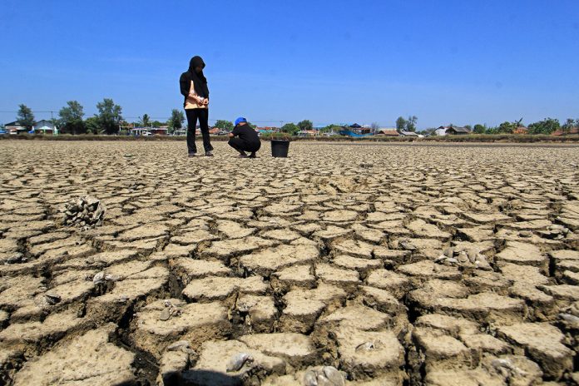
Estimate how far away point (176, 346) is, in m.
1.067
